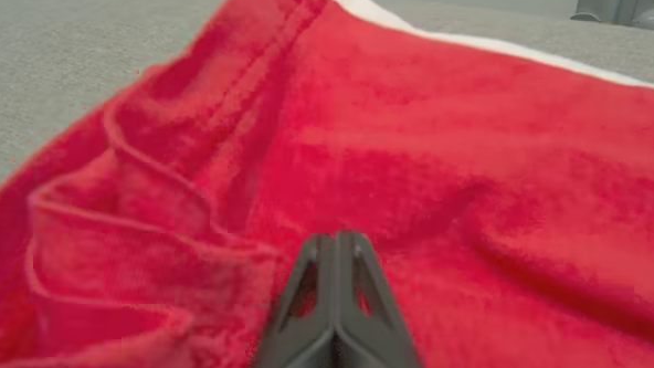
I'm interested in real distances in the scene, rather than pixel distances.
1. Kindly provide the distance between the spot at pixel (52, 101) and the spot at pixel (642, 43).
approx. 0.30 m
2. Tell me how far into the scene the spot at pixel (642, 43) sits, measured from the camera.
approx. 0.28 m
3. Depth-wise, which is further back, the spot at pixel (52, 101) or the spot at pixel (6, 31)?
the spot at pixel (6, 31)
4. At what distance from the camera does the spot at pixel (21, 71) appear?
approx. 0.32 m
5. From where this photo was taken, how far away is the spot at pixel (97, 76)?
approx. 0.30 m
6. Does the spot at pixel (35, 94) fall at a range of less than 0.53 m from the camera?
yes
